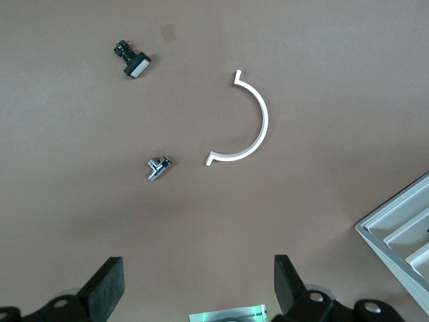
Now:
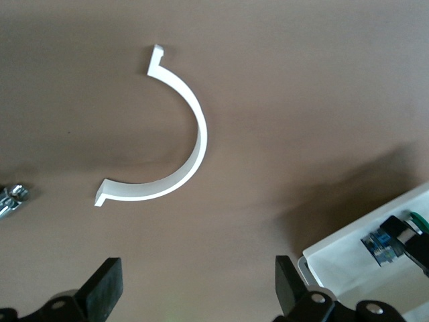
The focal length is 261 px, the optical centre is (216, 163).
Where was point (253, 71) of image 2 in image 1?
[290, 78]
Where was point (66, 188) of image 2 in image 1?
[189, 159]
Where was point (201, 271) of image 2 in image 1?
[275, 233]
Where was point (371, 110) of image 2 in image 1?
[377, 92]
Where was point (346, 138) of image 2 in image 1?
[364, 114]
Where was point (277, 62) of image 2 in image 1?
[303, 71]
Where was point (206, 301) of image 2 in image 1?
hidden
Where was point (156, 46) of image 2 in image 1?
[237, 70]
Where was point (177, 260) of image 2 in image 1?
[257, 220]
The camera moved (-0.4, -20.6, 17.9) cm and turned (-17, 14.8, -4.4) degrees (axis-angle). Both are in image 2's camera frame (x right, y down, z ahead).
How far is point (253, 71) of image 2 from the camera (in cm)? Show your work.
Match in image 1: (290, 78)
Lens distortion: small
Without the rotation = (290, 78) rotated by (17, -14.8, 4.4) degrees = (236, -9)
Parallax in y = -9 − 71 = -80 px
Pixels from centre = -9 − 163 = -172 px
Depth = (focal length × move down − pixels from centre × move ahead) ÷ parallax = (261 × (-20.6) − (-172) × 17.9) ÷ (-80) = (-5376.6 − (-3078.8)) ÷ (-80) = -2297.8 ÷ (-80) = 28.7 cm
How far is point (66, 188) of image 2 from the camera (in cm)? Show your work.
Match in image 1: (189, 159)
Lens distortion: small
Without the rotation = (189, 159) rotated by (17, -14.8, 4.4) degrees = (117, 70)
Parallax in y = 70 − 188 = -118 px
Pixels from centre = 70 − 163 = -93 px
Depth = (focal length × move down − pixels from centre × move ahead) ÷ parallax = (261 × (-20.6) − (-93) × 17.9) ÷ (-118) = (-5376.6 − (-1664.7)) ÷ (-118) = -3711.9 ÷ (-118) = 31.5 cm
